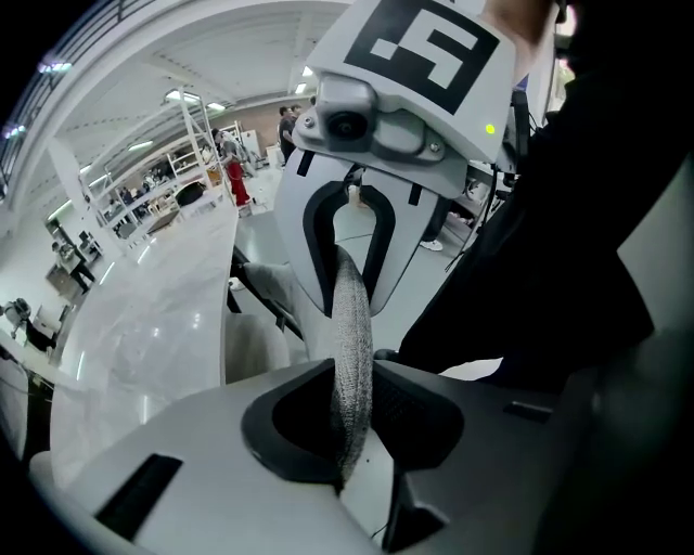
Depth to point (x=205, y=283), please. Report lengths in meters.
0.194
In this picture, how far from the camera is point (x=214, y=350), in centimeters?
13.5
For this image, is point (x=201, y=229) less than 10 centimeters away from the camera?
No
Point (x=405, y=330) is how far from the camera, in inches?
36.9
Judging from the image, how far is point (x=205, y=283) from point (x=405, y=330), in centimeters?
98.0
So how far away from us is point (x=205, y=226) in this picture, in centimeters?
30.6
